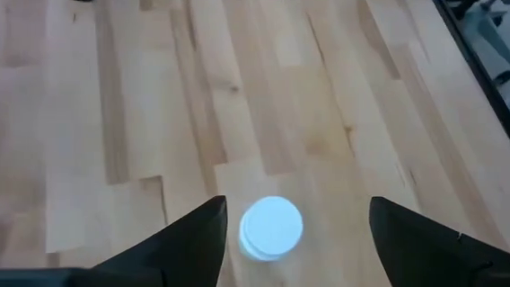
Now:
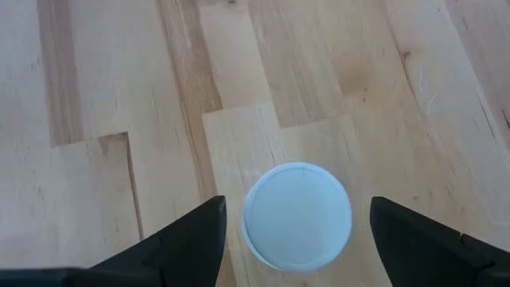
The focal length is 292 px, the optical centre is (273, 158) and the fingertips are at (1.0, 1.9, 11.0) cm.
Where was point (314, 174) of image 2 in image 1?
[287, 205]
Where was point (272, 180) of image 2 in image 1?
[260, 207]
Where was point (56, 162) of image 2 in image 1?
[110, 196]
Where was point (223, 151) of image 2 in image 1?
[227, 190]
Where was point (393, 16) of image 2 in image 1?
[341, 103]
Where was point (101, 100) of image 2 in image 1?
[142, 152]
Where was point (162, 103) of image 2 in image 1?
[186, 156]
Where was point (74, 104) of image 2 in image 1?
[123, 155]
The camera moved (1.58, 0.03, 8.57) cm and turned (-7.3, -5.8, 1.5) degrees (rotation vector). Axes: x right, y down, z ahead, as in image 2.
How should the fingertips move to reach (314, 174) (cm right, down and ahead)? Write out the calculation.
Match in image 1: (287, 205)
Lens distortion: small
Corrected for the turn = (287, 205) rotated by (7.3, 5.8, -1.5) degrees = (317, 167)
Shift in y = 167 - 174 = -7 px, too small to triangulate
Depth by eye ~ 9.7 cm
Right of the camera = (x - centre x) * depth / focal length = (314 - 273) * 9.7 / 292 = 1.4 cm
Down from the camera = (y - centre y) * depth / focal length = (174 - 158) * 9.7 / 292 = 0.5 cm
Offset = (right, down, depth) - fingertips = (1.4, 0.5, 9.7) - (1.0, 1.9, 11.0) = (0.4, -1.4, -1.3) cm
Between the fingers? maybe
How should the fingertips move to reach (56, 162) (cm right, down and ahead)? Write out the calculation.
Match in image 1: (110, 196)
Lens distortion: small
Corrected for the turn = (110, 196) rotated by (7.3, 5.8, -1.5) degrees = (149, 161)
Shift in x = 149 - 56 = 93 px
Pixels from centre = 149 - 273 = -124 px
Depth = (focal length * move right - pixels from centre * move ahead) / shift = (292 * 1.58 - (-124) * 8.57) / 93 = (461.36 - (-1062.68)) / 93 = 1524.04 / 93 = 16.4 cm
Right of the camera ~ -12.4 cm
Down from the camera ~ 0.2 cm
Offset = (right, down, depth) - fingertips = (-12.4, 0.2, 16.4) - (1.0, 1.9, 11.0) = (-13.4, -1.7, 5.4) cm
Between the fingers? no
